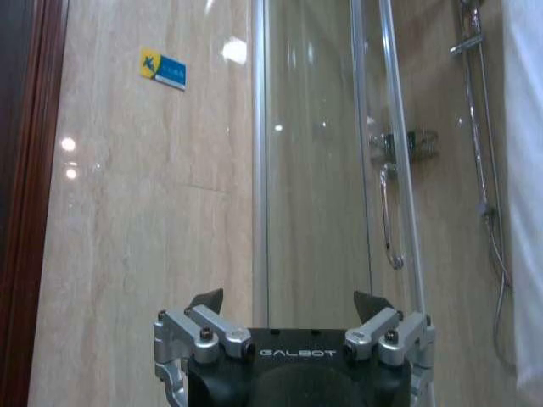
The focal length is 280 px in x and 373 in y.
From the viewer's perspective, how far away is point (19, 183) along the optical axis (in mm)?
526

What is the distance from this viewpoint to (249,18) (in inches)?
36.55

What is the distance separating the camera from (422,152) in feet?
4.057

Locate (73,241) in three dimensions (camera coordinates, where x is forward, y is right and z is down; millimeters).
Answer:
(567, -412, 54)

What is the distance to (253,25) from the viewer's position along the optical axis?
928 millimetres

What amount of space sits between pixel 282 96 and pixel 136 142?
1.471 feet

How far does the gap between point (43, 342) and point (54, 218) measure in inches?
6.99

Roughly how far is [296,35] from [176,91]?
41.6 cm

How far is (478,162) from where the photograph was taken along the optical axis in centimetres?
106.7

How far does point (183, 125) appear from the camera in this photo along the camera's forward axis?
744mm

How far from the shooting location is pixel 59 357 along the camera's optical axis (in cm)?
53.0

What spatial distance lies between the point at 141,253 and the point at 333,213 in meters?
0.449

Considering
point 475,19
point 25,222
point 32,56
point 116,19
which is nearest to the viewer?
point 25,222

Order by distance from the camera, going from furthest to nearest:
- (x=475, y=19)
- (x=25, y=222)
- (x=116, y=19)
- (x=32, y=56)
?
1. (x=475, y=19)
2. (x=116, y=19)
3. (x=32, y=56)
4. (x=25, y=222)

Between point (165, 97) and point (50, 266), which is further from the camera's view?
point (165, 97)

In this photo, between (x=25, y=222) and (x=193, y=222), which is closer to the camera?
(x=25, y=222)

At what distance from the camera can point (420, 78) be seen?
1299mm

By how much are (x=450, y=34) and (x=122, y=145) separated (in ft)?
4.340

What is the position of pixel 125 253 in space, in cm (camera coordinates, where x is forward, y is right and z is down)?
(61.8, -33.3, 8.0)

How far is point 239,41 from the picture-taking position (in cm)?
89.7

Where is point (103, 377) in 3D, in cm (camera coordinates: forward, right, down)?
(56.4, -34.7, 26.4)

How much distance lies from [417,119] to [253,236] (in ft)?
3.156

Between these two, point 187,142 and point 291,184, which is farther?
point 291,184
